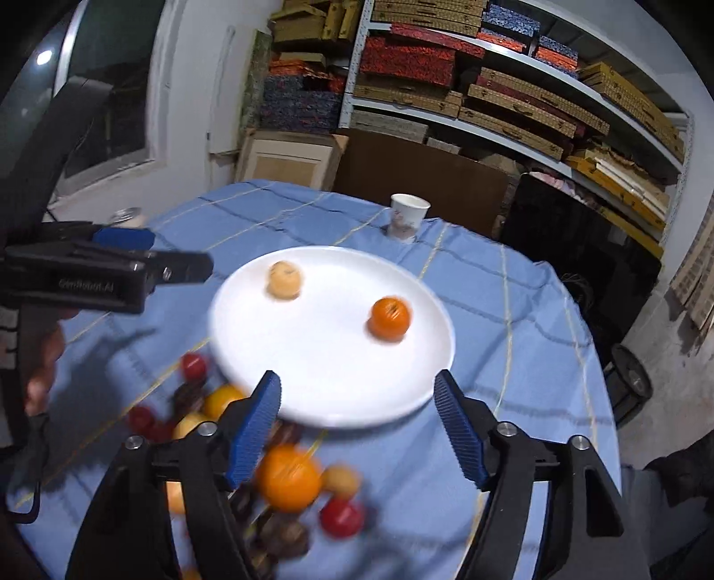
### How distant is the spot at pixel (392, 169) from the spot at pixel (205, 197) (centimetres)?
about 96.0 centimetres

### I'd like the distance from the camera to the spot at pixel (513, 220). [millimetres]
about 1072 millimetres

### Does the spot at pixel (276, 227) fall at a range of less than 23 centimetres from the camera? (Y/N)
N

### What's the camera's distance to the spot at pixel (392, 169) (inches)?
about 48.3 inches

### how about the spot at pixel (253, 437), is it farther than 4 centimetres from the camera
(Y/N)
Y

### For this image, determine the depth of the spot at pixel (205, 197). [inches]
about 21.2 inches

